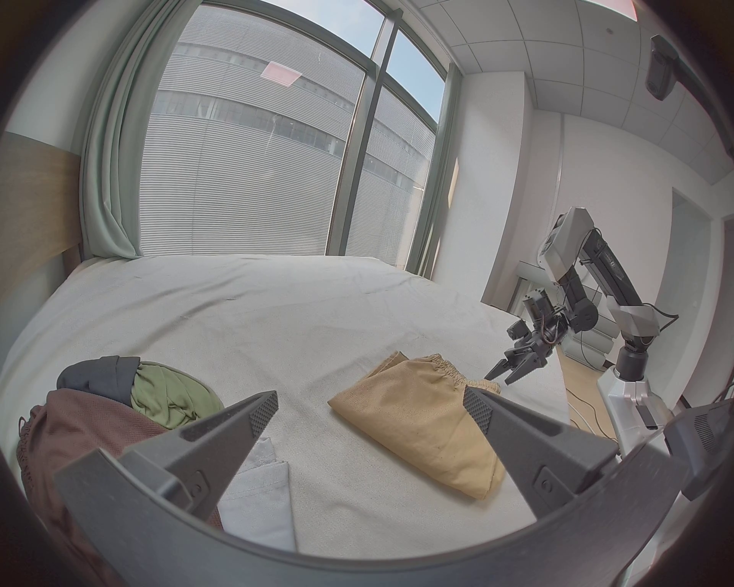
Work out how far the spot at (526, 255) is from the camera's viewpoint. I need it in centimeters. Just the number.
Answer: 189.5
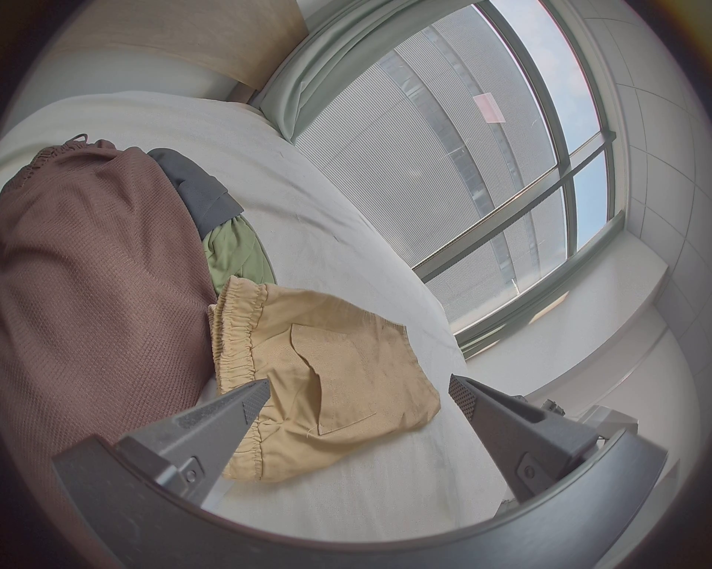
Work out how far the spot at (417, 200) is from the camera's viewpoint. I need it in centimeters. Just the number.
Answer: 119.1
